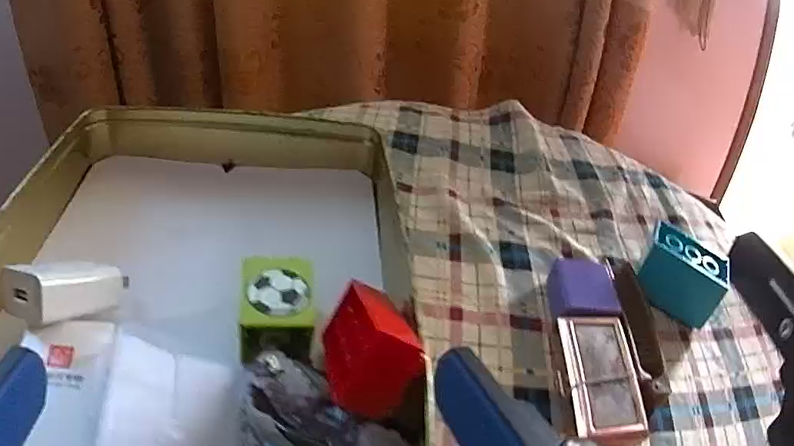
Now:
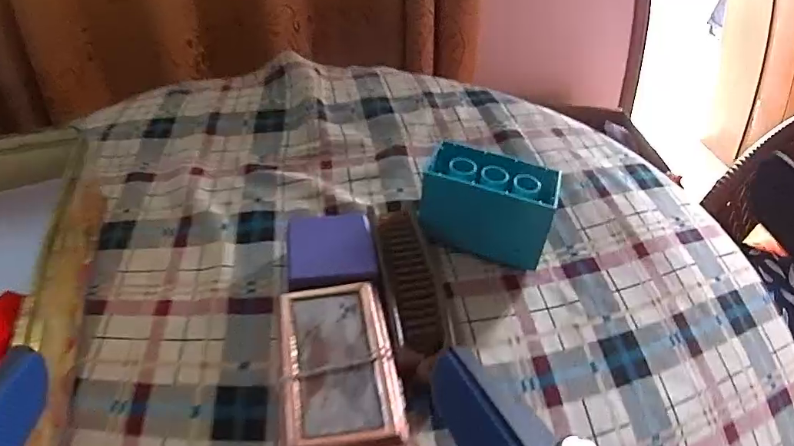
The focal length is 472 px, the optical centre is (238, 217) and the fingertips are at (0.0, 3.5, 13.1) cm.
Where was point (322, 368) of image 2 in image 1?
[599, 379]
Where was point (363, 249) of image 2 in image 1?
[610, 292]
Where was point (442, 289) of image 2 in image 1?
[654, 333]
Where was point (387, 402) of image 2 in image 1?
[638, 407]
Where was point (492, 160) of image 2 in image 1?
[689, 241]
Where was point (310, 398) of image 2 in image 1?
[594, 399]
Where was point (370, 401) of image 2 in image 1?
[629, 405]
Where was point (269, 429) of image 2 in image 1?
[554, 422]
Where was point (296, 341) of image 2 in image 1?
[580, 356]
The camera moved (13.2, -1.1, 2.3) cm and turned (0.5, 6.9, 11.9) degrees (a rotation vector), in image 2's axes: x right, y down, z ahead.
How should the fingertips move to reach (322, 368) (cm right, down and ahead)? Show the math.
Same point in image 1: (599, 379)
Lens distortion: too large to triangulate
Depth by eye ≈ 16.0 cm
Right of the camera ≈ 3.0 cm
Down from the camera ≈ 5.4 cm
Offset = (right, down, depth) - fingertips = (3.0, 5.4, 16.0) - (0.0, 3.5, 13.1) = (3.0, 1.9, 2.9) cm
Between the fingers? no
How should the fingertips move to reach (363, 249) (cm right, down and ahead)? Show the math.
Same point in image 1: (610, 292)
Lens distortion: too large to triangulate
Depth by eye ≈ 20.0 cm
Right of the camera = (x - centre x) × depth / focal length = (363 - 238) × 20.0 / 472 = 5.3 cm
Down from the camera = (y - centre y) × depth / focal length = (249 - 217) × 20.0 / 472 = 1.4 cm
Offset = (right, down, depth) - fingertips = (5.3, 1.4, 20.0) - (0.0, 3.5, 13.1) = (5.3, -2.1, 6.9) cm
Between the fingers? no
